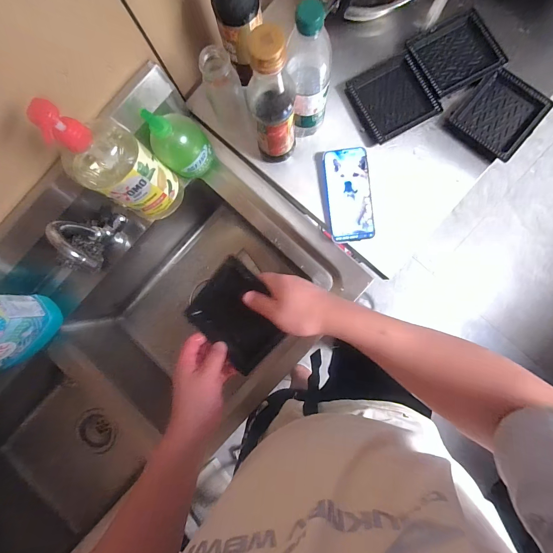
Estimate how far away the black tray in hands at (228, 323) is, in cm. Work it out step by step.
Edge pixels: (206, 281), (274, 348)
Actual size parallel to the image plane ≈ 13.7 cm
Size in the image = √((274 − 206)² + (348 − 281)²) = 95 px
Focal length ≈ 310 px
Distance = focal length × actual size ÷ size in the image = 310 × 13.7 ÷ 95 = 44.7 cm
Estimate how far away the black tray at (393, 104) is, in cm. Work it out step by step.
Edge pixels: (357, 116), (425, 80)
Actual size parallel to the image plane ≈ 14.0 cm
Size in the image = √((425 − 357)² + (116 − 80)²) = 77 px
Distance = focal length × actual size ÷ size in the image = 310 × 14.0 ÷ 77 = 56.4 cm
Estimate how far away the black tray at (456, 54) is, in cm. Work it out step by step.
Edge pixels: (422, 74), (490, 32)
Actual size parallel to the image plane ≈ 14.3 cm
Size in the image = √((490 − 422)² + (74 − 32)²) = 80 px
Distance = focal length × actual size ÷ size in the image = 310 × 14.3 ÷ 80 = 55.4 cm
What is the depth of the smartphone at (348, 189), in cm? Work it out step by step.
Edge pixels: (343, 149), (353, 241)
Actual size parallel to the image plane ≈ 16.5 cm
Size in the image = √((353 − 343)² + (241 − 149)²) = 93 px
Distance = focal length × actual size ÷ size in the image = 310 × 16.5 ÷ 93 = 55.0 cm
